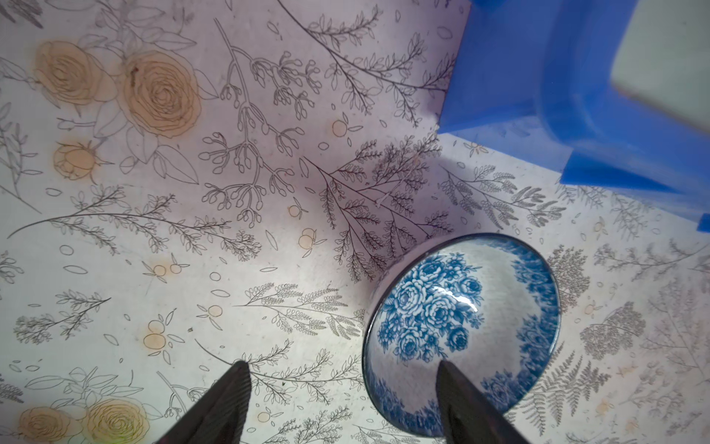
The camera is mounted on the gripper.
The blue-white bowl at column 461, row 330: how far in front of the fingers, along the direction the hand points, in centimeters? 6.9 centimeters
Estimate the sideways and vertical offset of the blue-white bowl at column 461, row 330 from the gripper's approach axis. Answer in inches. right: 3.4 inches; down: 2.0 inches
